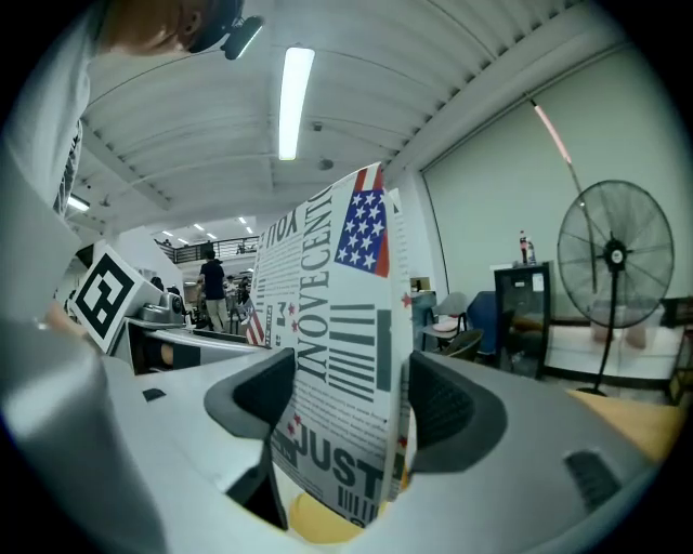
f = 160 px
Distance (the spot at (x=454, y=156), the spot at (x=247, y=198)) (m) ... 2.99
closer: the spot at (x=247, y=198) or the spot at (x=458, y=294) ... spot at (x=458, y=294)
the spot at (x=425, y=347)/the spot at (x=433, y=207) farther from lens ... spot at (x=433, y=207)
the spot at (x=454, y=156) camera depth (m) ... 1.55
